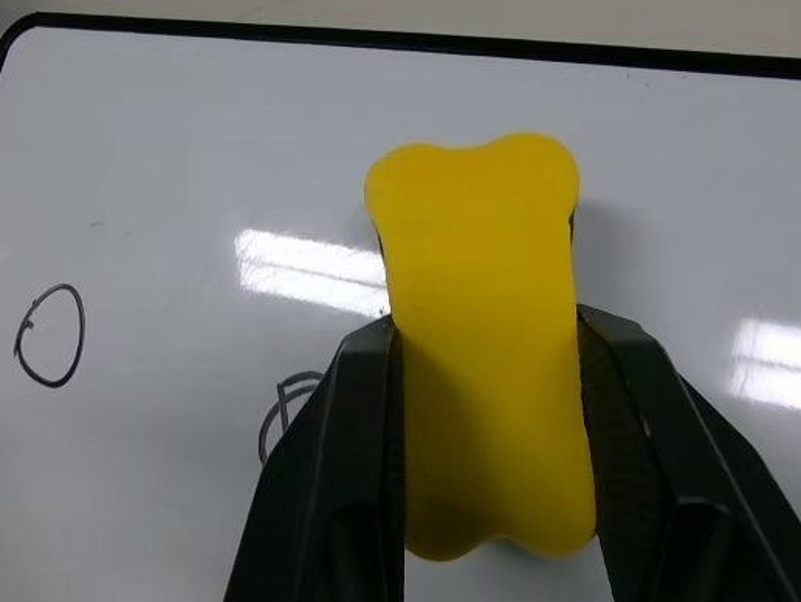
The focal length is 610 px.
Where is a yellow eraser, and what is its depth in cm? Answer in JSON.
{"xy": [481, 373], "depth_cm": 9.1}
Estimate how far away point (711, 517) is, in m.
0.06
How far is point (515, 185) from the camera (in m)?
0.10
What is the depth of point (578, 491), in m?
0.09
